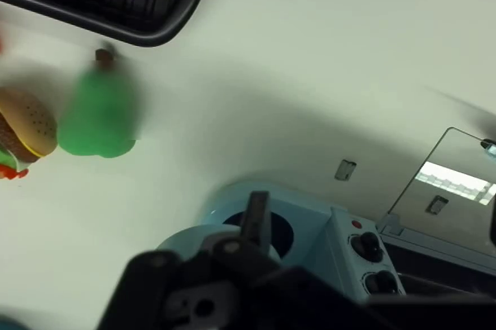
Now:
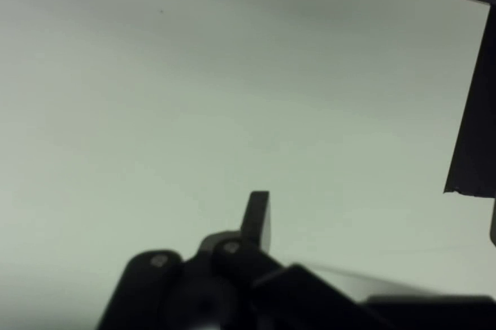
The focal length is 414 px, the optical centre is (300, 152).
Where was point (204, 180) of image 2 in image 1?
[408, 36]
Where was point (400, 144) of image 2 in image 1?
out of view
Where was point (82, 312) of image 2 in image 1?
[315, 108]
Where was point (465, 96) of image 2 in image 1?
out of view
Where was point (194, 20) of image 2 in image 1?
out of view
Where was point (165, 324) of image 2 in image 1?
on the gripper
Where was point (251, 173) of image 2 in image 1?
[435, 35]
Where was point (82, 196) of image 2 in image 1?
[338, 35]
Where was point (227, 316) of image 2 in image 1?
on the gripper
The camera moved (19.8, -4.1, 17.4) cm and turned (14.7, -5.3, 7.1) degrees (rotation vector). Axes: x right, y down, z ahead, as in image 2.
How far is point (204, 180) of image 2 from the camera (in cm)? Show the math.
In image 1: (408, 36)
Lens distortion: small
Without the rotation = (408, 36) rotated by (-14.7, 5.3, -7.1) degrees = (436, 129)
Disparity in x = 436 - 204 = 232 px
Pixels from centre = 436 - 300 = 136 px
Depth = (focal length * move right - pixels from centre * move ahead) / disparity = (414 * 19.8 - 136 * 17.4) / 232 = (8197.2 - 2366.4) / 232 = 5830.8 / 232 = 25.1 cm
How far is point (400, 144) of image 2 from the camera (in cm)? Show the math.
In image 1: out of view, so can't triangulate
Estimated depth ~ 25.7 cm
